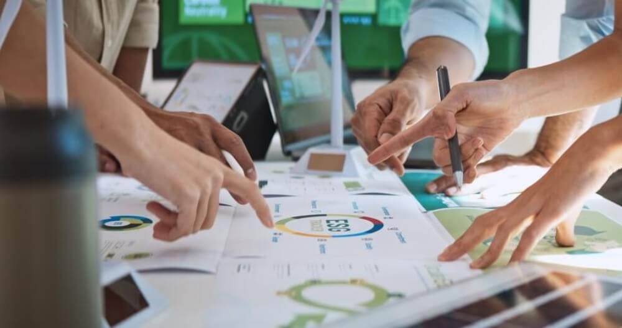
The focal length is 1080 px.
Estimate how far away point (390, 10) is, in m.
1.887
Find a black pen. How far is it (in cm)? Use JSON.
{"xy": [453, 139], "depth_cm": 110.6}
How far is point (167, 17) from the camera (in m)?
1.867
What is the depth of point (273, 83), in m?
1.498
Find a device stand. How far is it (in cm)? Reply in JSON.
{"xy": [333, 161], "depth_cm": 136.3}
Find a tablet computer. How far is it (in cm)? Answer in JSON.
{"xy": [301, 85], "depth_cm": 156.4}
